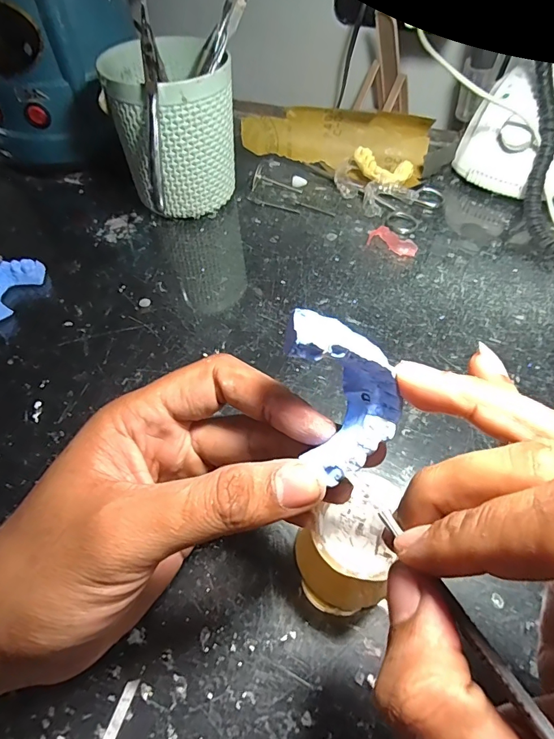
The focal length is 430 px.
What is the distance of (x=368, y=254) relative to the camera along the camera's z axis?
0.36 meters

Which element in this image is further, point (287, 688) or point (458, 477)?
point (287, 688)

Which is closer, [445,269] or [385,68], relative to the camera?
[445,269]

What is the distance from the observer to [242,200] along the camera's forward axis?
0.40 metres

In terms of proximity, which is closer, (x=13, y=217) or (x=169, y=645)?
(x=169, y=645)

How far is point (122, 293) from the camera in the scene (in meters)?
0.33

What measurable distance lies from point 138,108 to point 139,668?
1.117ft

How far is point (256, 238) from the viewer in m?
0.37

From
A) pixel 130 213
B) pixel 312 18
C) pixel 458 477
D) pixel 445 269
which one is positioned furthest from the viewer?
pixel 312 18

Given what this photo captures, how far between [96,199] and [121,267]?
0.11m

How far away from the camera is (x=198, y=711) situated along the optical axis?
0.18m

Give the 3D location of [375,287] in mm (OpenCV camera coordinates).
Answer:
(77, -64, 334)

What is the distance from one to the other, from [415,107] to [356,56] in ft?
0.29

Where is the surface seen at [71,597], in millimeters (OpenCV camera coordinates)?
(-60, 66, 125)

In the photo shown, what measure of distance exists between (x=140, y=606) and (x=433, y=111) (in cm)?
56.9

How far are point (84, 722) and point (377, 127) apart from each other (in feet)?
1.58

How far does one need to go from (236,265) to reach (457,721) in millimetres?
309

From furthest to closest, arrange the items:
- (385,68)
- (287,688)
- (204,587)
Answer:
1. (385,68)
2. (204,587)
3. (287,688)

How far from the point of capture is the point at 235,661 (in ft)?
0.62

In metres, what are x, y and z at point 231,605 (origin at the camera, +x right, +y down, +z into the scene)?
(-0.021, 0.111, 0.202)

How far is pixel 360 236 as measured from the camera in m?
0.37

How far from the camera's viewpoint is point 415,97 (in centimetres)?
49.7

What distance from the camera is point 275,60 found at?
2.134ft
